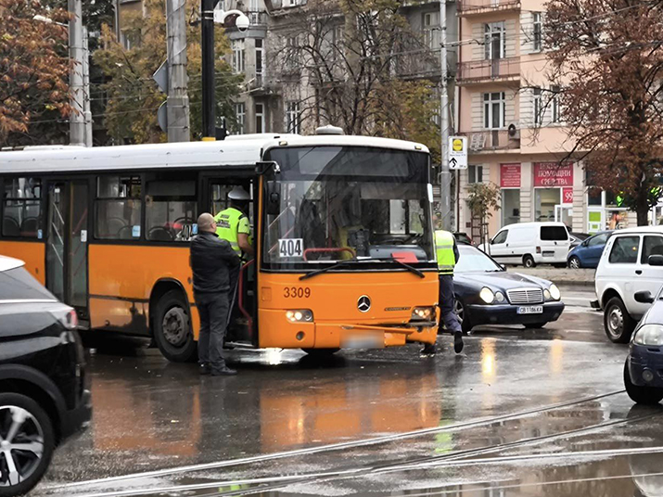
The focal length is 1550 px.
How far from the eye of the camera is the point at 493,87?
69.8 m

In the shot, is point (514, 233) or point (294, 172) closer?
point (294, 172)

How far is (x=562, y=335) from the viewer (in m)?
23.8

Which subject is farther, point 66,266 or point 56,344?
point 66,266

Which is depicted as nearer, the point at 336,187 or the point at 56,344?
the point at 56,344

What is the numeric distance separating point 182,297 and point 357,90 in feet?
118

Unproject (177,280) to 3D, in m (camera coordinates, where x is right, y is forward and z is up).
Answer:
(-1.98, 19.91, -0.41)

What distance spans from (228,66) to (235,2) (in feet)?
10.5

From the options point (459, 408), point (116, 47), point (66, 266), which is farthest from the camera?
point (116, 47)

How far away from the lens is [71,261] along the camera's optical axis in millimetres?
22049

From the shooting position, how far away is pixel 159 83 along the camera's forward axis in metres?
26.8

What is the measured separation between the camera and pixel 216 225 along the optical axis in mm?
18787

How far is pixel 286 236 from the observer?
18.4 m

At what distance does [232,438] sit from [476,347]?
29.6 feet

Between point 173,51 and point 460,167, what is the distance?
1960 cm

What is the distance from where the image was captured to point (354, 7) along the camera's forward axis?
57.6 metres

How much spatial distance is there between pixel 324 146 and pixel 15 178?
6642mm

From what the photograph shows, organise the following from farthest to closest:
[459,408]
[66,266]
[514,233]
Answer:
[514,233] → [66,266] → [459,408]

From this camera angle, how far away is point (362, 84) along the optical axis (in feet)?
187

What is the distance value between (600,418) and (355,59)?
52.5 metres

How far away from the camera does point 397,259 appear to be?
18990mm

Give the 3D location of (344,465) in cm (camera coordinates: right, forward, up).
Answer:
(10, 1141, -160)

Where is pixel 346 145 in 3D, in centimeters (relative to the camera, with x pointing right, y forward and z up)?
(18, 1887, 126)
